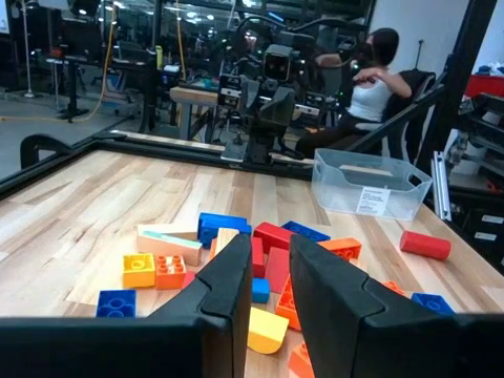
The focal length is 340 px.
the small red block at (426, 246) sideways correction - 22 centimeters right
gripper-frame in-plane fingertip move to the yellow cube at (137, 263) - 11 centimeters left, 12 centimeters down
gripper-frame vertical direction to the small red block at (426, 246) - down
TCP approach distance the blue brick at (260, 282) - 17 centimeters
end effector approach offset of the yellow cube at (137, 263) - 18 centimeters
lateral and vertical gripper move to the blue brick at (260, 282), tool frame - 1 centimeter right, 13 centimeters down
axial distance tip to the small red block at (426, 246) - 27 centimeters
